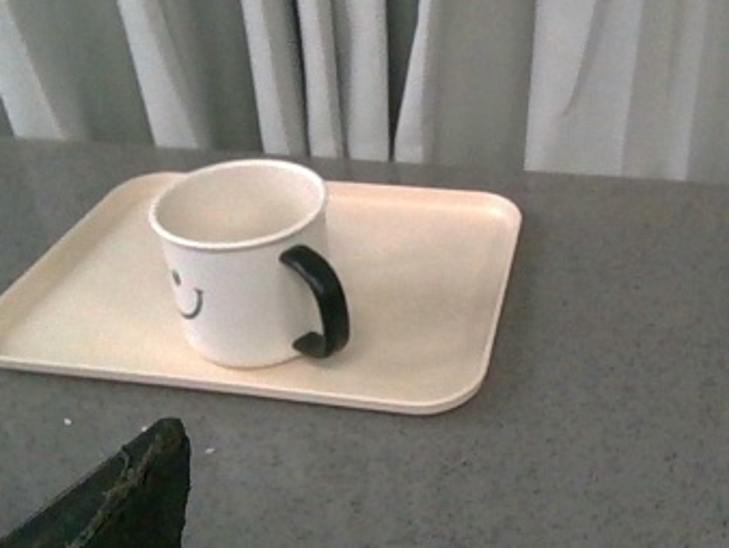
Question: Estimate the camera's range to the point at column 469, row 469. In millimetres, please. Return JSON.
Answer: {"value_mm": 418}

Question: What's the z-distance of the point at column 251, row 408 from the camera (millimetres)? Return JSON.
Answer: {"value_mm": 471}

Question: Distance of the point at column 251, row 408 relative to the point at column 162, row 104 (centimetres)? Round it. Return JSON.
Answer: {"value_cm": 36}

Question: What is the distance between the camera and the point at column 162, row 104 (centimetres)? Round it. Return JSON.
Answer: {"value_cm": 74}

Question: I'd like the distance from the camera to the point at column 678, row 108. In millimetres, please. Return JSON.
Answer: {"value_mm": 606}

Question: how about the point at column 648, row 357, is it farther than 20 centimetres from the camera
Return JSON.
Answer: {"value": true}

